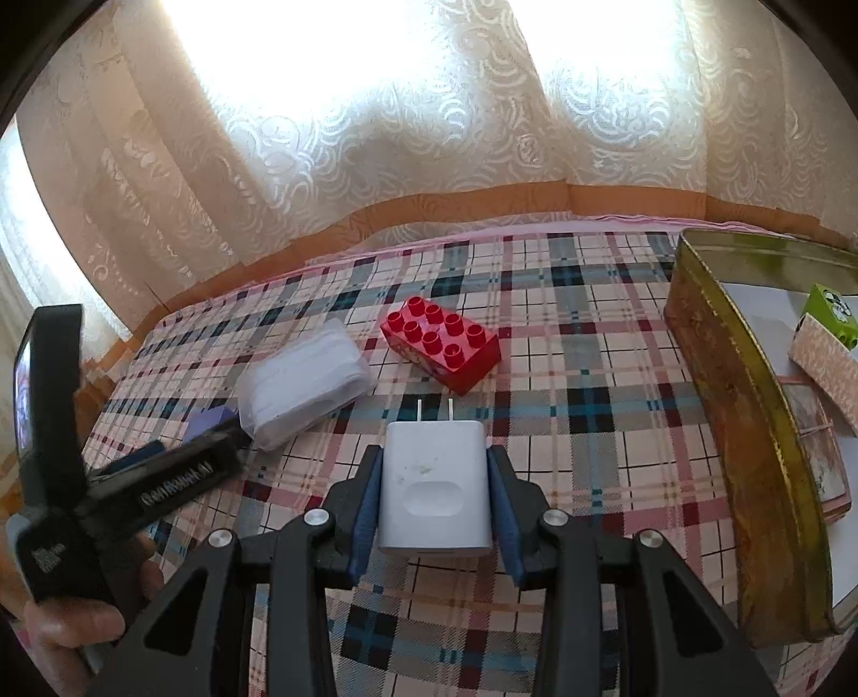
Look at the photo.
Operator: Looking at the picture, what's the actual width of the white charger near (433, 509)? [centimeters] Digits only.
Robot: 3.5
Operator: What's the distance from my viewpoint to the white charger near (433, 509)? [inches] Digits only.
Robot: 3.8
